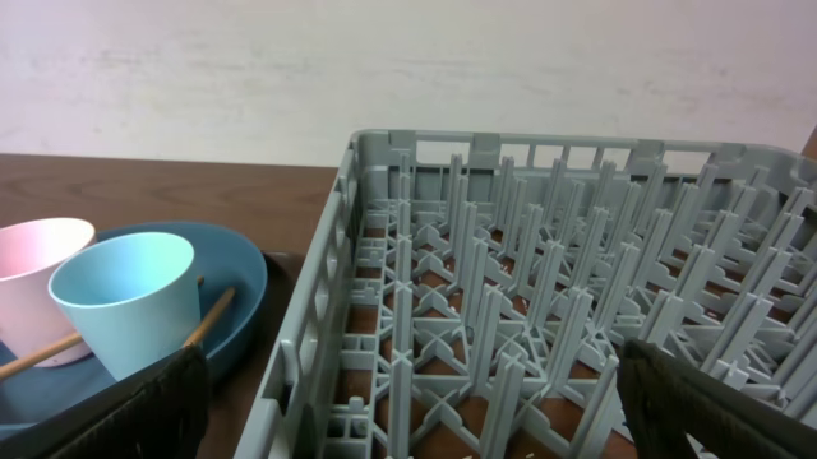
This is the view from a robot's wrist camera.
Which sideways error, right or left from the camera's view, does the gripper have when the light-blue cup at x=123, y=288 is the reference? right
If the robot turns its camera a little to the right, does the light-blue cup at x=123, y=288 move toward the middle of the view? no
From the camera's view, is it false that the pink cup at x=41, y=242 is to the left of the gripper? no
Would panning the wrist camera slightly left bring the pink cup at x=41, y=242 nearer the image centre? yes
